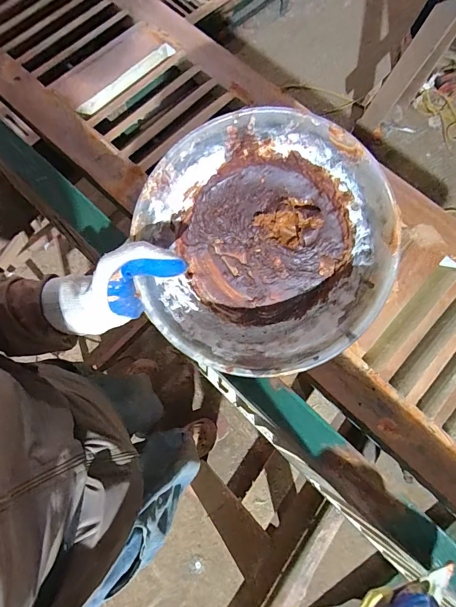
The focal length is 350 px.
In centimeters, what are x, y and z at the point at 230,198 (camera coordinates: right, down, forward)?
(0.2, -10.3, 34.1)

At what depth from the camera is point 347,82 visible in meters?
1.802

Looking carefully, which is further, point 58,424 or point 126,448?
point 126,448

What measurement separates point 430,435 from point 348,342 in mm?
255

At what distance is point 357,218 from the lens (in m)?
0.313

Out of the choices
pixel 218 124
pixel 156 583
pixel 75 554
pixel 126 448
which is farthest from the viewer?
pixel 156 583

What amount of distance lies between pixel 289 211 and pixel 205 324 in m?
0.135

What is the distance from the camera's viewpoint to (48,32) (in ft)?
2.085

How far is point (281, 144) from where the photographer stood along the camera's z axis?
30.1 cm

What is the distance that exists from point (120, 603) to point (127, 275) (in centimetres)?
134.6

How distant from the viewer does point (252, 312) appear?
36.2cm

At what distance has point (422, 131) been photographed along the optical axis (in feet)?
5.403

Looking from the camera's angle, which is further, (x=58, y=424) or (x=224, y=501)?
(x=224, y=501)

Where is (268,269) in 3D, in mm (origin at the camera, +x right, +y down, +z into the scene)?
(41, -35, 353)

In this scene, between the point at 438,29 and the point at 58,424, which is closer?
the point at 58,424

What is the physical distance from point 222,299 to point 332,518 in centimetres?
49.8

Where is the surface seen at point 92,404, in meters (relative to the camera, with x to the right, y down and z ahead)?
(-0.168, 0.125, 0.431)

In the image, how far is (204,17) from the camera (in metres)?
1.658

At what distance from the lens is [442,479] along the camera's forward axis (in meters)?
0.429

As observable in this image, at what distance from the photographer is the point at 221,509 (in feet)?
2.931

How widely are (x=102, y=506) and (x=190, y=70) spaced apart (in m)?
0.661

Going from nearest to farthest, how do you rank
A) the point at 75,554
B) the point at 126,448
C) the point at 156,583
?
the point at 75,554
the point at 126,448
the point at 156,583

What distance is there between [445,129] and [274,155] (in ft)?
5.864
